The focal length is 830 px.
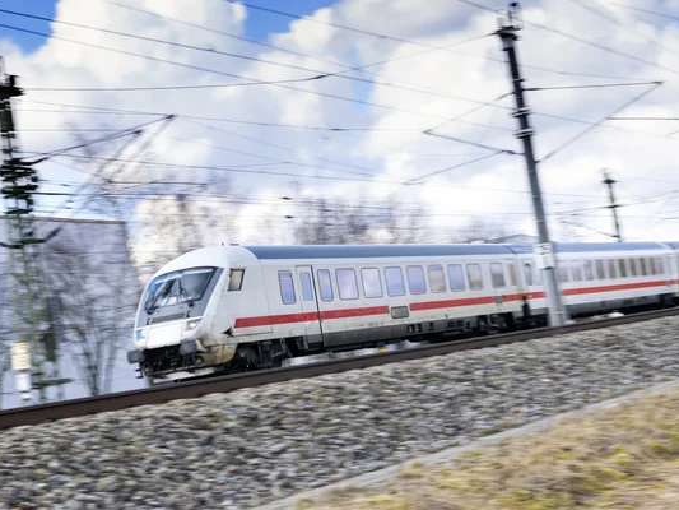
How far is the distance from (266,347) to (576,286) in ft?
49.0

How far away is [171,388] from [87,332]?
860 inches

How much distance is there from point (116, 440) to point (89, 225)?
2421 centimetres

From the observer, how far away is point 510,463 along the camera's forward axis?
713cm

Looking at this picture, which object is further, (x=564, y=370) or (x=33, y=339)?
(x=33, y=339)

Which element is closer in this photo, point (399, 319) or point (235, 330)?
point (235, 330)

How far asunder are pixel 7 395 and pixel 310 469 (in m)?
23.1

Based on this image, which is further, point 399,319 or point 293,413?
point 399,319

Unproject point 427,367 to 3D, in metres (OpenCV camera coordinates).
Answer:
(1.44, 1.85, 13.50)

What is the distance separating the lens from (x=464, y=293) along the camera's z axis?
22.8m

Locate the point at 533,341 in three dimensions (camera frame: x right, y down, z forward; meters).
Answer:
(4.18, 1.86, 17.74)

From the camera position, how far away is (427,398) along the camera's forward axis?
1181 centimetres

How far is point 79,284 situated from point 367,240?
19.4 m

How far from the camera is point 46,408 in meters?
10.3

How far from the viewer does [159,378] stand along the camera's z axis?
1664cm

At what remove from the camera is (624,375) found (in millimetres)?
14662

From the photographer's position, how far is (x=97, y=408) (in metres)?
10.5

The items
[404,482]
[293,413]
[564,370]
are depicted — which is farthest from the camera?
[564,370]

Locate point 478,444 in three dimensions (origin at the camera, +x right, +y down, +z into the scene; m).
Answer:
(1.61, 2.19, 9.54)

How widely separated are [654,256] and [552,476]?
96.7 ft

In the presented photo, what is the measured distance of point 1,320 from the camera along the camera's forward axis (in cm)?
2865

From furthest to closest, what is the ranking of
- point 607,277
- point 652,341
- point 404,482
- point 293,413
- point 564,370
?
point 607,277 > point 652,341 > point 564,370 > point 293,413 > point 404,482

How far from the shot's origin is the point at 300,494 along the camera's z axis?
26.5ft
